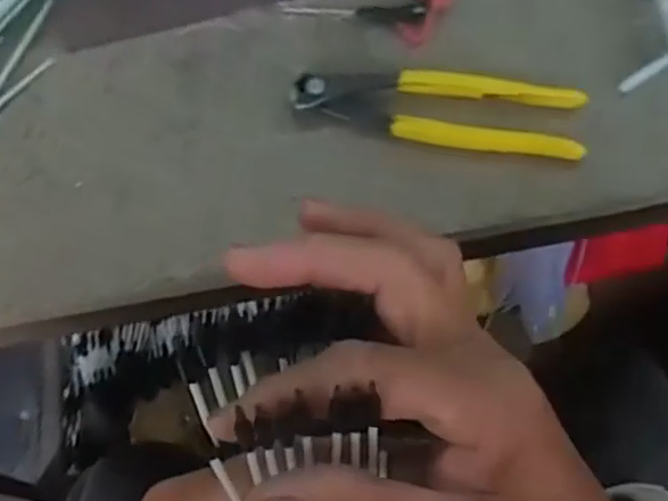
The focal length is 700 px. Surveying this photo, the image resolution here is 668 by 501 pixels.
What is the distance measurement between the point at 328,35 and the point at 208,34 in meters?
0.076

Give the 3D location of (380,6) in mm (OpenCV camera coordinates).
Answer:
(30, -156, 444)

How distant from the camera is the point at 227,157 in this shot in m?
0.397

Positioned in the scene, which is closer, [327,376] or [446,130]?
[327,376]

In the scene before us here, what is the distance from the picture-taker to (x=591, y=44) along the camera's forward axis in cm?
42.1

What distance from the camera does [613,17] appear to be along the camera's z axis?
16.94 inches

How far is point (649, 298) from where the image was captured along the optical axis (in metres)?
1.146

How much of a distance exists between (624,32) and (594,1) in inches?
1.19

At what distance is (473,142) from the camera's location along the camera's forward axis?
39.1cm

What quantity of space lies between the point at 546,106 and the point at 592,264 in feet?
1.569

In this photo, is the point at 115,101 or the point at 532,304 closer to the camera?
the point at 115,101

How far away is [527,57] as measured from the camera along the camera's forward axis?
1.376 ft

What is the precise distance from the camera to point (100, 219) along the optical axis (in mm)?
384

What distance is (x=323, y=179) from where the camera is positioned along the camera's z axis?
390mm

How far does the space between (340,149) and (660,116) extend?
18.7 centimetres

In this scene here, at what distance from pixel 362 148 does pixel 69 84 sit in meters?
0.186

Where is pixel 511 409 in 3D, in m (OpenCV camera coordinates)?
(0.046, 0.041, 0.177)

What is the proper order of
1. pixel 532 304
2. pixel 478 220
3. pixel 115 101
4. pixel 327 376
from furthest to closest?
1. pixel 532 304
2. pixel 115 101
3. pixel 478 220
4. pixel 327 376

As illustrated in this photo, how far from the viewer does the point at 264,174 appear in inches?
15.42

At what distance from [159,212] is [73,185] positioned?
55 mm

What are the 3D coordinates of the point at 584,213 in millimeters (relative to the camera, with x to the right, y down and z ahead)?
(136, -20, 375)

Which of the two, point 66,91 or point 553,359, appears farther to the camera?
point 553,359

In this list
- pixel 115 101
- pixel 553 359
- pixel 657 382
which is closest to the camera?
pixel 115 101
